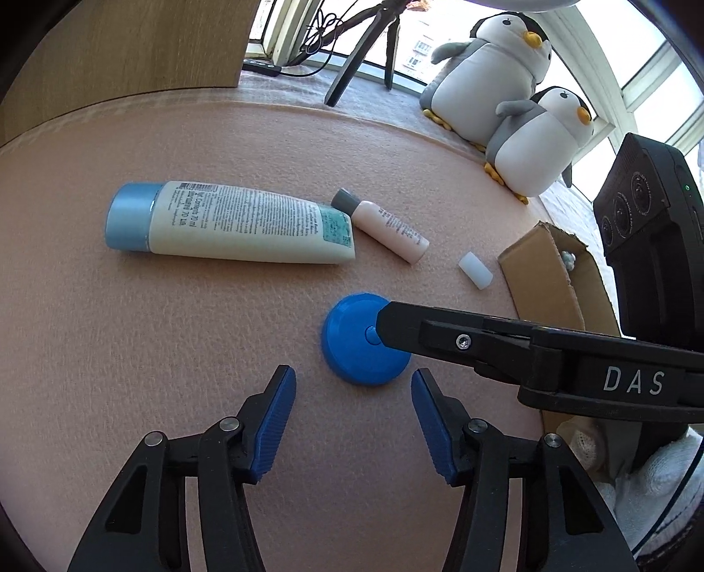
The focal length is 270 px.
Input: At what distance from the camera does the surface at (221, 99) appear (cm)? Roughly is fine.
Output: 20 cm.
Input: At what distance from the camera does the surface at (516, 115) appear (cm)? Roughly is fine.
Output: 27 cm.
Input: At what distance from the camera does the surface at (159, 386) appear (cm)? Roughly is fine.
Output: 10 cm.
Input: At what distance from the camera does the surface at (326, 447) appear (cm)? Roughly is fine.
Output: 12 cm.
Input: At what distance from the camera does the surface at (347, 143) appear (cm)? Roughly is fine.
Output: 23 cm.
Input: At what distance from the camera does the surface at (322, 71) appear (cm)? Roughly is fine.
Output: 31 cm.
